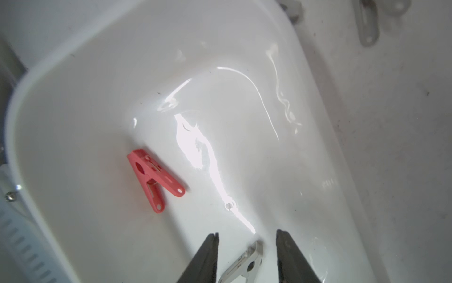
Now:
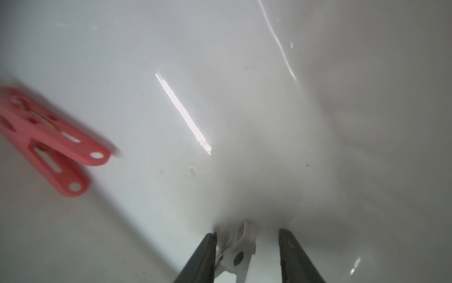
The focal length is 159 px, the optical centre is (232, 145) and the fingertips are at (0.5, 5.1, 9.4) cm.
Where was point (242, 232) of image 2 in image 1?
[254, 249]
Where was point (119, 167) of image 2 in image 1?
[188, 198]
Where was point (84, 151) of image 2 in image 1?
[174, 188]
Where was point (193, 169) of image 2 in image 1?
[230, 204]
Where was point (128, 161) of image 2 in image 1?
[194, 196]
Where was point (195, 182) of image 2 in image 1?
[230, 213]
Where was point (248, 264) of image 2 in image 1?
[257, 271]
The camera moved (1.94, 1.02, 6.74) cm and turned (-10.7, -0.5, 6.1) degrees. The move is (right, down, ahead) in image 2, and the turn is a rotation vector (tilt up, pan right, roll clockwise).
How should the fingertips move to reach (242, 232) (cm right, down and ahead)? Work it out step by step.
Match in image 1: (254, 249)
Lens distortion: small, but non-square pixels can throw off triangulation
Depth by eye ≈ 9.5 cm
Right of the camera ≈ 0.5 cm
Down from the camera ≈ 4.9 cm
From the fingertips = (right, down, depth) − fingertips = (0.5, 4.9, 9.5) − (0.5, 5.1, 9.4) = (0.0, -0.2, 0.1) cm
Between the fingers? yes
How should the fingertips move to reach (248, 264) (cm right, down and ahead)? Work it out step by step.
Match in image 1: (257, 271)
Lens distortion: small
Corrected for the turn = (257, 271) rotated by (10.7, 0.5, -6.1) degrees = (266, 226)
Shift in y = 226 − 264 = -38 px
Pixels from centre = 226 − 145 = 81 px
Depth = (focal length × move down − pixels from centre × move ahead) ÷ shift = (159 × 1.02 − 81 × 6.74) ÷ (-38) = (162.18 − 545.94) ÷ (-38) = -383.76 ÷ (-38) = 10.1 cm
Right of the camera ≈ 1.0 cm
Down from the camera ≈ 7.0 cm
From the fingertips = (right, down, depth) − fingertips = (1.0, 7.0, 10.1) − (0.5, 5.1, 9.4) = (0.5, 1.9, 0.7) cm
Between the fingers? no
